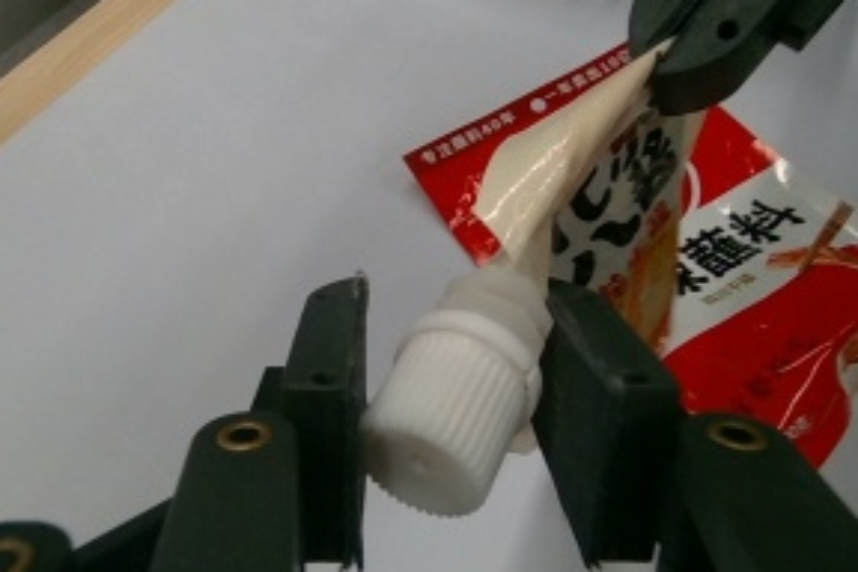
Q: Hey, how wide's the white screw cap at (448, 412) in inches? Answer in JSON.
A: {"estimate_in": 0.8}
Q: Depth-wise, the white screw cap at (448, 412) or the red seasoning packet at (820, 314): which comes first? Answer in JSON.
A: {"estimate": "white screw cap"}
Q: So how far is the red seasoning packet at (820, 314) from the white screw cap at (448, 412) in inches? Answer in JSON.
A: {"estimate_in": 9.3}
